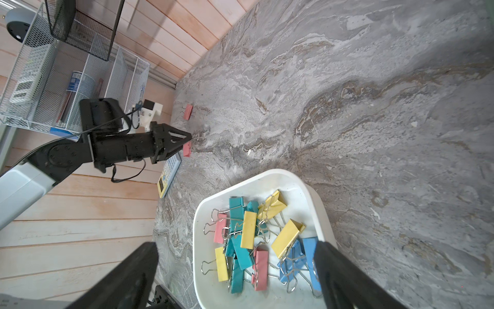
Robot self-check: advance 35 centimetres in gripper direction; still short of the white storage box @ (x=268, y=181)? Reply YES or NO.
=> NO
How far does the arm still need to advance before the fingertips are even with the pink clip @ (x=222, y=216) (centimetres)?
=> 19.4
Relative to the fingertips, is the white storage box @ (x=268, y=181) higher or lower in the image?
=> higher
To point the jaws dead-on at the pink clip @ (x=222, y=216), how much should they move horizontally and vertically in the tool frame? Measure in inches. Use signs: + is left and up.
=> 1.3, -6.8
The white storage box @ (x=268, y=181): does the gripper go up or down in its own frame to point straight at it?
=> down
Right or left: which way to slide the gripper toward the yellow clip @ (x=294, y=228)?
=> right
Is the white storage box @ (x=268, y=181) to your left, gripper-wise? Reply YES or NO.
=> NO
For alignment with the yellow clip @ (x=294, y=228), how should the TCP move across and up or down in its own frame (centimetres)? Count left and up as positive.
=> -7.6, -10.3
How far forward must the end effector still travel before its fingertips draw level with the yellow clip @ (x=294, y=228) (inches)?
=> 4.1
